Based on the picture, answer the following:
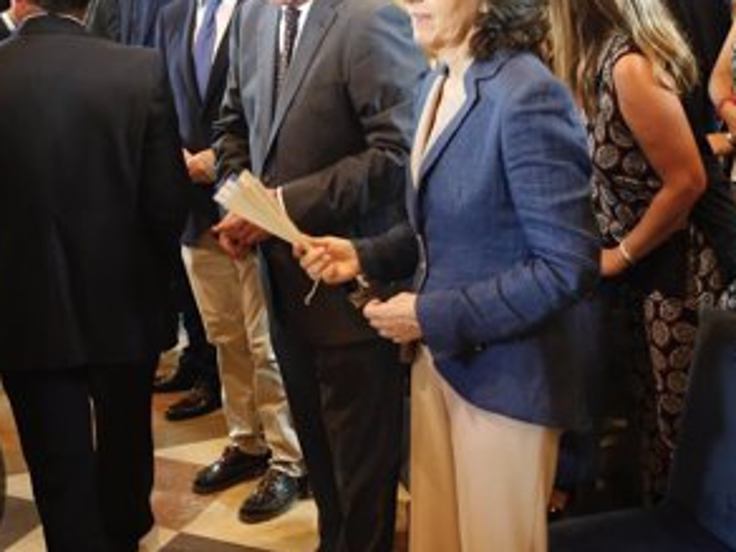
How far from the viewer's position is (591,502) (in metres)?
3.15

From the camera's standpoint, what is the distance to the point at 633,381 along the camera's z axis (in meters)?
2.87

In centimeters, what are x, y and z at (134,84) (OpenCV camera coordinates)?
(-51, -42, 231)

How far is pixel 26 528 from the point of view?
3.30 meters

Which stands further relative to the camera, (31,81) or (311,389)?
(311,389)

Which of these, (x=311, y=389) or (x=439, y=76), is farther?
(x=311, y=389)

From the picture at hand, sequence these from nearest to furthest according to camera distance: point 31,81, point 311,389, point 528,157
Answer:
1. point 528,157
2. point 31,81
3. point 311,389

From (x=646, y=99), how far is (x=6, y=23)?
11.3ft

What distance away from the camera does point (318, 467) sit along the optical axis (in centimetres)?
280

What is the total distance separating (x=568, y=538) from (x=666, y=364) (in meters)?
0.74

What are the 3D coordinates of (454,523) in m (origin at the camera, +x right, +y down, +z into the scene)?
(0.17, 0.49, 2.14)

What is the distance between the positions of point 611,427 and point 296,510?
1.03 m

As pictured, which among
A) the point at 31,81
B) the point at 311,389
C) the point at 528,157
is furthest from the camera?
the point at 311,389

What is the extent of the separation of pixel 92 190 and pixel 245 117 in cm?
70

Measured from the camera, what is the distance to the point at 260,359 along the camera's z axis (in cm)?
353

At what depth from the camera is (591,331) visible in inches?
101

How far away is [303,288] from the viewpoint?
2.60 m

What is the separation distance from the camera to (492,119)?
1.81m

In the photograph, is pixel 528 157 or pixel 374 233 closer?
pixel 528 157

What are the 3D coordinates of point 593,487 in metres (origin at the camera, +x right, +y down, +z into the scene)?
(0.65, 0.61, 3.11)

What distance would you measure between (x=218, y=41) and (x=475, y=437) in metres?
2.09

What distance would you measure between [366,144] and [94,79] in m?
0.66

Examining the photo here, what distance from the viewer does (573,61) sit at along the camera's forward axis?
8.51 feet
